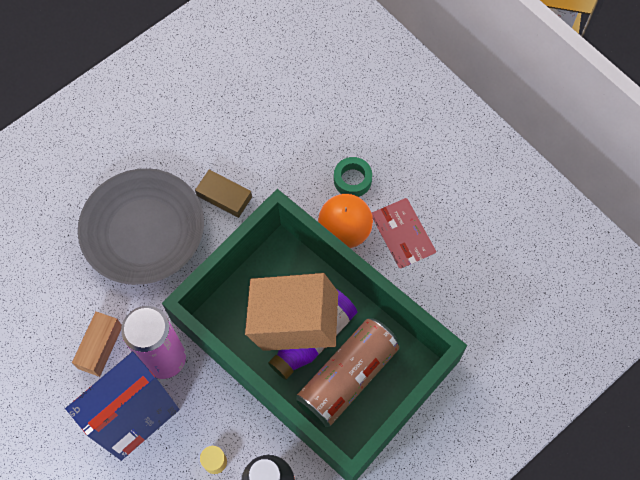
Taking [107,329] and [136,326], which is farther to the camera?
[107,329]

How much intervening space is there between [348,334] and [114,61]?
1.692 ft

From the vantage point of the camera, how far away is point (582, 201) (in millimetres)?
1218

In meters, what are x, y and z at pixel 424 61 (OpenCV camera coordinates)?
(0.146, -0.250, 1.301)

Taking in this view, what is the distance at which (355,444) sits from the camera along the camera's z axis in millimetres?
1101

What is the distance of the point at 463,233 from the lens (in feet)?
3.947

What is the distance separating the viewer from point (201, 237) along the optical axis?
1.180 meters

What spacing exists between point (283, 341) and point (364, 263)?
0.135 metres

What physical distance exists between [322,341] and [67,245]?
1.227 ft

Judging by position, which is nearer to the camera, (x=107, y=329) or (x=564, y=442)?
(x=107, y=329)

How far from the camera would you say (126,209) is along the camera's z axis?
47.95 inches

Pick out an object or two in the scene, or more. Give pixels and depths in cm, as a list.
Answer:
- box [123,407]: 96.4 cm
- plate [140,226]: 120.9 cm

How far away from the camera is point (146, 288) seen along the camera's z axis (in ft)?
3.874

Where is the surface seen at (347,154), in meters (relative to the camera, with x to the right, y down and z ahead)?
(0.037, -0.115, 1.248)

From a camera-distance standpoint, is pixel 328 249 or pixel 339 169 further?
pixel 339 169

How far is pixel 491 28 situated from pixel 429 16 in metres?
0.148

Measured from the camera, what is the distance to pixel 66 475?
1.095 meters

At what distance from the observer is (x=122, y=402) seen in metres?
0.959
